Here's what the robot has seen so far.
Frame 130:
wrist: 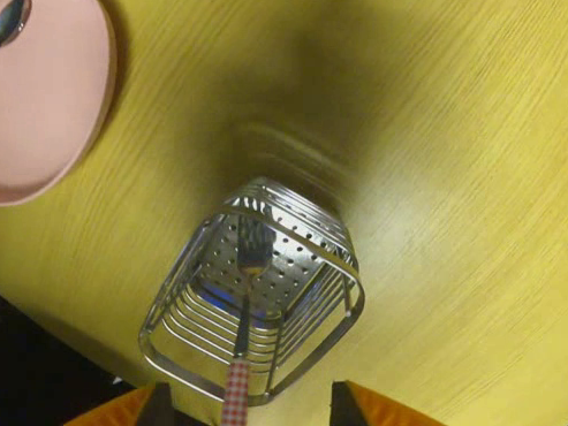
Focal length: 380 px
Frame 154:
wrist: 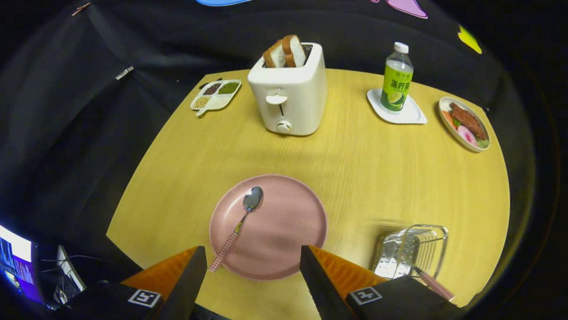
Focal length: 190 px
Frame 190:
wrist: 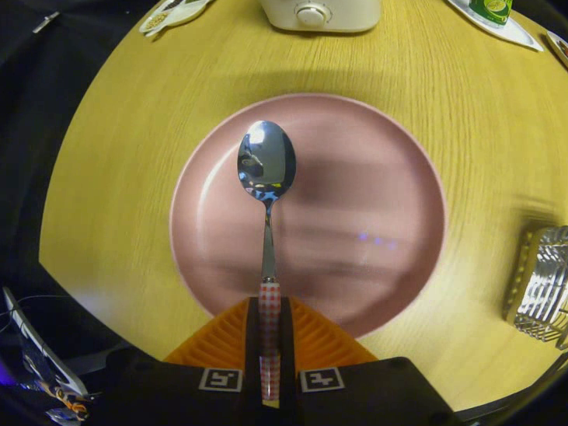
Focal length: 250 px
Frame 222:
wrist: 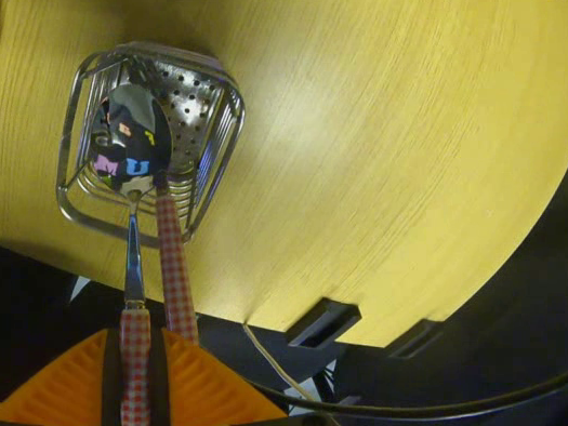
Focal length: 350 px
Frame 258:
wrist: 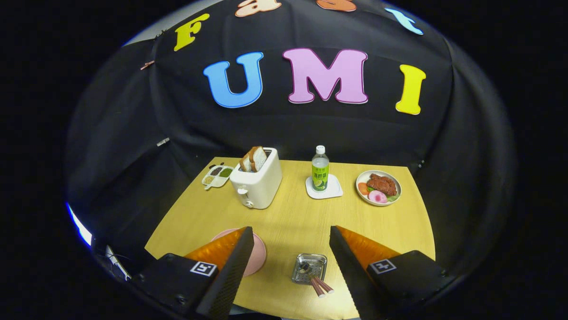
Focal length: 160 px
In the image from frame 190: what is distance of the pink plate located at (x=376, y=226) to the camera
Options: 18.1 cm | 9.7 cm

18.1 cm

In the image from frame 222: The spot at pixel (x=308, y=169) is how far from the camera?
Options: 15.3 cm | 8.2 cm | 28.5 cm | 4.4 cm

28.5 cm

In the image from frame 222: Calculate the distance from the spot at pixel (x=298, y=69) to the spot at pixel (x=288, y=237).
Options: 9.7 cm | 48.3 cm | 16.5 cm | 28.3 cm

16.5 cm

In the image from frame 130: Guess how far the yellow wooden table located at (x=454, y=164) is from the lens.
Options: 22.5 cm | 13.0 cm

22.5 cm

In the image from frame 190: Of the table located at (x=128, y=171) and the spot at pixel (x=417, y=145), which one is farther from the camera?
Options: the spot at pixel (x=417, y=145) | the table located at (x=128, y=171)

the table located at (x=128, y=171)

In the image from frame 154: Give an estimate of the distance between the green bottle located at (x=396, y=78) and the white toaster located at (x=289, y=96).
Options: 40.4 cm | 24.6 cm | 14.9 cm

24.6 cm

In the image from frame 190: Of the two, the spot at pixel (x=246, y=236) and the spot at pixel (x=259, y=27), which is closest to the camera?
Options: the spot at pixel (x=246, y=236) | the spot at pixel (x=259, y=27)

the spot at pixel (x=246, y=236)

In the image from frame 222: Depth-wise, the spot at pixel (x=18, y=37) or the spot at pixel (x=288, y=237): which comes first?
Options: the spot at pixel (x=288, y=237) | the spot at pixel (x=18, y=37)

the spot at pixel (x=18, y=37)

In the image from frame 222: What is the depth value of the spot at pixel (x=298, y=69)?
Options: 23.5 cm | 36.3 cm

23.5 cm

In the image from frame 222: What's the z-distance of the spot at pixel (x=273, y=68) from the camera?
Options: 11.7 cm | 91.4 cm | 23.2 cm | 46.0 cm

23.2 cm

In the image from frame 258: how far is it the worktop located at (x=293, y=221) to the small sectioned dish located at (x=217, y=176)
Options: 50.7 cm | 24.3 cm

50.7 cm

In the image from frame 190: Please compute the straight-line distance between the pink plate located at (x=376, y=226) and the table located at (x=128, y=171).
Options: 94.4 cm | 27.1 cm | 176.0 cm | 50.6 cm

27.1 cm

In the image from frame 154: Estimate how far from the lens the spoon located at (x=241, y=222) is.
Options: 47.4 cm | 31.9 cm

31.9 cm

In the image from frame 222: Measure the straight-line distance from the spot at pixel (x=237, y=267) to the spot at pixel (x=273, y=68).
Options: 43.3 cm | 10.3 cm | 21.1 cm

21.1 cm

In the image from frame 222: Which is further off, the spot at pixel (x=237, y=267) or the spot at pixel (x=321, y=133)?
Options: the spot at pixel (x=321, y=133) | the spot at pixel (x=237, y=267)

the spot at pixel (x=237, y=267)

